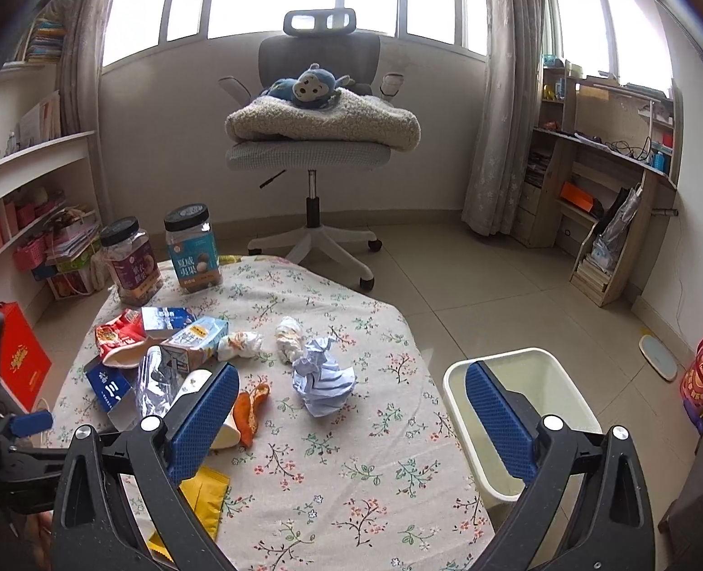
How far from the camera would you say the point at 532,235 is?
1.371 m

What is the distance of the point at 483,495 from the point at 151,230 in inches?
64.79

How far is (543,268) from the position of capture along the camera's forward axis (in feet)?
3.968

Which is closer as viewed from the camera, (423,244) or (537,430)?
(537,430)

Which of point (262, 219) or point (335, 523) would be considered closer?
point (335, 523)

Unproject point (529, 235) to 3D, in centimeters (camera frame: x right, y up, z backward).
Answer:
(103.6, 29.3, -137.3)

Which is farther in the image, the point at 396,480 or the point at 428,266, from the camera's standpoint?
the point at 428,266

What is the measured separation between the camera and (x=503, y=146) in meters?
1.115

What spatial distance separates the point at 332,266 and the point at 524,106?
1.300 metres

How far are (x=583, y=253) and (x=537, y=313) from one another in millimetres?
517

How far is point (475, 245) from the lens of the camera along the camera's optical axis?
4.496ft

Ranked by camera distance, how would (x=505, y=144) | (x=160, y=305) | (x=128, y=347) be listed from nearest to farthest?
1. (x=128, y=347)
2. (x=160, y=305)
3. (x=505, y=144)

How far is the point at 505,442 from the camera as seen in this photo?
0.237 ft

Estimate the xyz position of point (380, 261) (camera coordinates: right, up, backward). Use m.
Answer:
(0.122, 0.102, -1.181)

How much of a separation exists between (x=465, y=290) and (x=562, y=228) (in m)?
1.101

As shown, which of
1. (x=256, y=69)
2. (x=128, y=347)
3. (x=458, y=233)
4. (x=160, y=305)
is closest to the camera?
(x=128, y=347)

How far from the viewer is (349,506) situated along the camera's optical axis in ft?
0.704

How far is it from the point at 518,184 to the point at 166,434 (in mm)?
1674

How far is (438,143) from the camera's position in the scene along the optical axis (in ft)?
4.430

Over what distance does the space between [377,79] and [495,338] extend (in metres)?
1.229

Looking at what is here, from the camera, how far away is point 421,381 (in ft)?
1.165

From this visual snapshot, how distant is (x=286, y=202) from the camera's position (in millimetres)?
1355

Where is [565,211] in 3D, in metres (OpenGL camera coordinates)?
(1.262, 0.441, -1.256)
